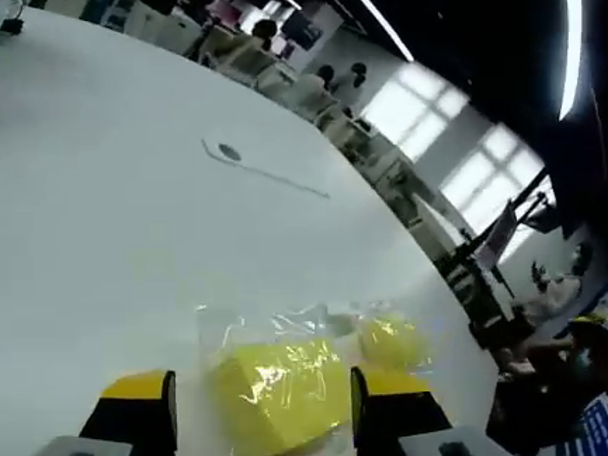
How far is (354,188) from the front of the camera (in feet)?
2.752

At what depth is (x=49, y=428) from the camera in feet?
0.256

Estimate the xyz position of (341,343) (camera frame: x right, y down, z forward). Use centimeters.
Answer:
(4.2, 12.0, 29.4)

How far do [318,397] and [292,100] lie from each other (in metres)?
3.215

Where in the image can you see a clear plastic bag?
[232,333]

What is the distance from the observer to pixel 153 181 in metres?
0.273

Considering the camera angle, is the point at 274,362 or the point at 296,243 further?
the point at 296,243

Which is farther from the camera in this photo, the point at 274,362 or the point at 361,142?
the point at 361,142

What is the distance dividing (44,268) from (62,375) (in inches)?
2.83

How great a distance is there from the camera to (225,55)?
2320mm

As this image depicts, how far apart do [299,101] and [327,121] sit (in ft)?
3.831

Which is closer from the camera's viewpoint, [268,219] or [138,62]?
[268,219]

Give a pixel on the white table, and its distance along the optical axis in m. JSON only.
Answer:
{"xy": [18, 219], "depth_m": 0.135}

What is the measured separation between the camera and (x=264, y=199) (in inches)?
16.11

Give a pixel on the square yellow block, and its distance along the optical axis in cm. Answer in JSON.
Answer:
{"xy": [278, 389], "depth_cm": 15.6}

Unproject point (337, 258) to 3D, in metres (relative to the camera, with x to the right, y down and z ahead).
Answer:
(0.049, 0.045, 0.430)

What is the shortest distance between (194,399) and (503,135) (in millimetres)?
5579

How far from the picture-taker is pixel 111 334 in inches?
5.64

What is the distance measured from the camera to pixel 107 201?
0.211 meters

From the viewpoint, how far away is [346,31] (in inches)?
236.23
